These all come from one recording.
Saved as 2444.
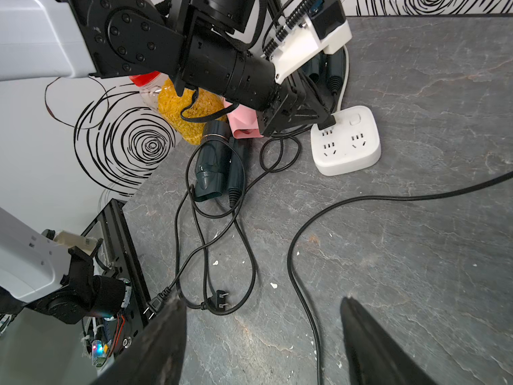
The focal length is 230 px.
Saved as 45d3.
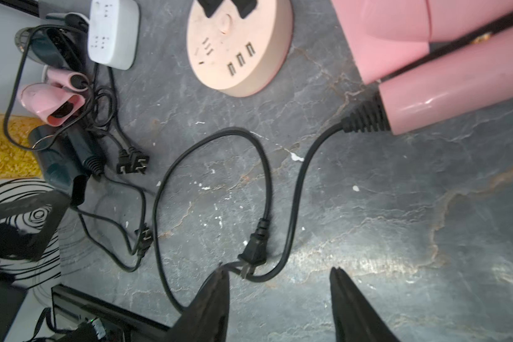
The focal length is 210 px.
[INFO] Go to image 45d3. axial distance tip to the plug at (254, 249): 75 mm
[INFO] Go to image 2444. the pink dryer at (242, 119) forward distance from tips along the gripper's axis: 399 mm
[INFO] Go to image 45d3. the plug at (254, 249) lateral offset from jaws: left 25 mm
